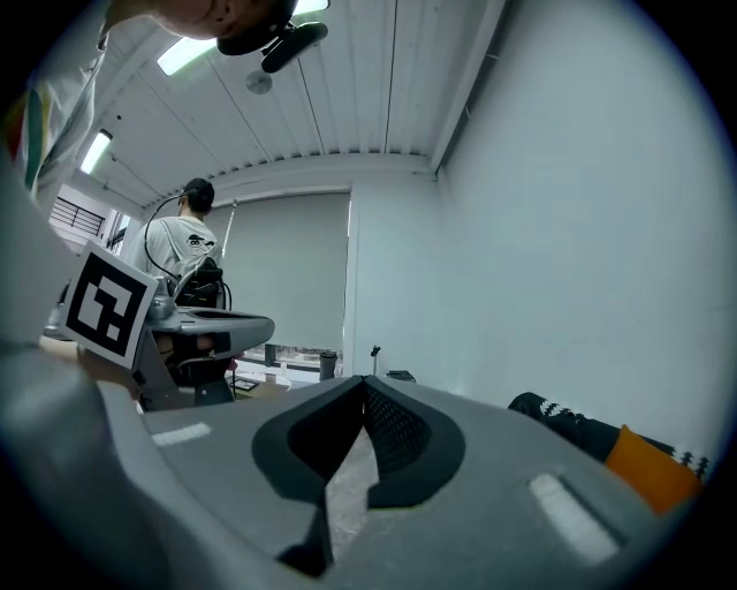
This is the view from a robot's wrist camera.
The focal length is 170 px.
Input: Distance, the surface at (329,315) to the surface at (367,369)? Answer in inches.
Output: about 25.0 in
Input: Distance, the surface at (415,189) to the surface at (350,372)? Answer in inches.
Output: about 78.0 in
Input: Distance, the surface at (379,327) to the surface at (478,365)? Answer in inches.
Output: about 33.3 in
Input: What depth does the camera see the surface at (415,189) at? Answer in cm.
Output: about 172.3 cm
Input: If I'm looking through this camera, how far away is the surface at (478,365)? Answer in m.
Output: about 1.064 m
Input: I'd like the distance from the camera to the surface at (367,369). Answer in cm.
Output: about 145.9 cm
